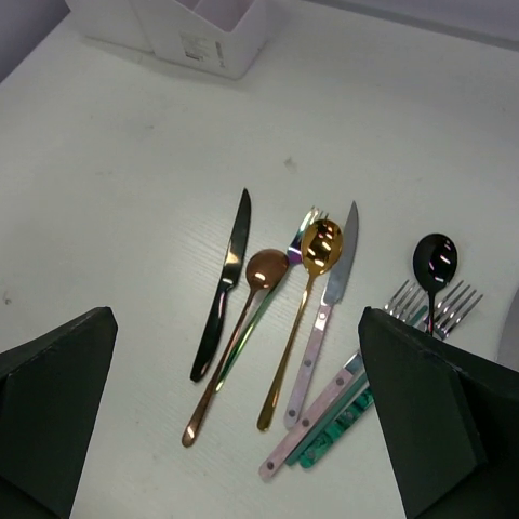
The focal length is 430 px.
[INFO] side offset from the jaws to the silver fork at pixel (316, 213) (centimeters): right: 8.5
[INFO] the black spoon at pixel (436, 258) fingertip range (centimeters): 30.3
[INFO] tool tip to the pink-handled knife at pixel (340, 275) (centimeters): 28.5
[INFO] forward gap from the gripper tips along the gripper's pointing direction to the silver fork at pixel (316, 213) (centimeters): 25.0
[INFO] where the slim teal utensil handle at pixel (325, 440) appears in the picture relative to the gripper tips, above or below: below
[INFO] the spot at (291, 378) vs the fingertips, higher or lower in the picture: lower
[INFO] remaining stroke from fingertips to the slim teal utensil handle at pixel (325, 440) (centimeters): 3.5
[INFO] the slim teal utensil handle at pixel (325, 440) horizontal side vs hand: right
